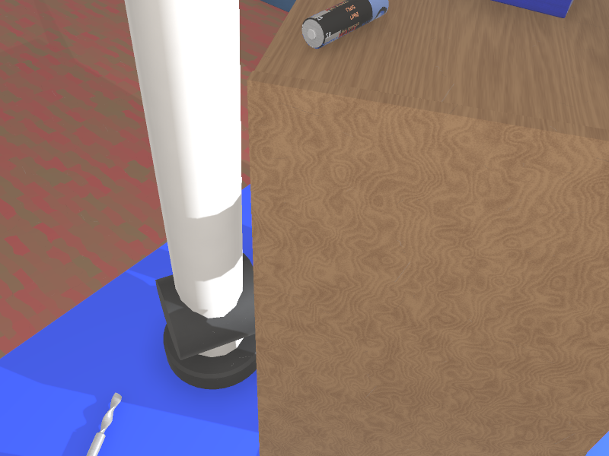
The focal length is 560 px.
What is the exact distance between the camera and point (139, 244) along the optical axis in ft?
5.531

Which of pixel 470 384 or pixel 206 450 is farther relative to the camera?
pixel 206 450

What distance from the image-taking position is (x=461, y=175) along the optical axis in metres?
0.248

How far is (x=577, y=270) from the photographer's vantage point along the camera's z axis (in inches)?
10.67

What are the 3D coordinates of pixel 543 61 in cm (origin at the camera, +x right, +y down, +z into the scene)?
(11.2, -7.8, 26.3)

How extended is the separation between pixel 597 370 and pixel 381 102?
21.0 centimetres

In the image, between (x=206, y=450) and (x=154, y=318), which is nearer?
(x=206, y=450)

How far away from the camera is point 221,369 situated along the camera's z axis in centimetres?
69.0

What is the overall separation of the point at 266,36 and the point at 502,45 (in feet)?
8.219

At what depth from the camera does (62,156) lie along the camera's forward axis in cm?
195.4

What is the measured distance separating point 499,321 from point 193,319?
400 millimetres

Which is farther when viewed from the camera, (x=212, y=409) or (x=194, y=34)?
(x=212, y=409)

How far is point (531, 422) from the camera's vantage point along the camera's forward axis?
374mm

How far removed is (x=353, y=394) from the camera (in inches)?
15.88

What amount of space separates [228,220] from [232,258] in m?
0.062

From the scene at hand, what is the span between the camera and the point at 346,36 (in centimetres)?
27.2

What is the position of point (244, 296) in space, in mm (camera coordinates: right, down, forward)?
(-69, 80, 651)

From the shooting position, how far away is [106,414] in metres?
0.670

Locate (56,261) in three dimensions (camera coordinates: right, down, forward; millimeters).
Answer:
(-719, 98, 1624)

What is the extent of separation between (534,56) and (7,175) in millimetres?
1953

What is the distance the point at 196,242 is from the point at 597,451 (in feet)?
1.776

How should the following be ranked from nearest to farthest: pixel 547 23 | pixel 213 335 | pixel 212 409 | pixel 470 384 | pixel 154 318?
pixel 547 23
pixel 470 384
pixel 213 335
pixel 212 409
pixel 154 318

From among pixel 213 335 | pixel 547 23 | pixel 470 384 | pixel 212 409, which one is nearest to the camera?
pixel 547 23
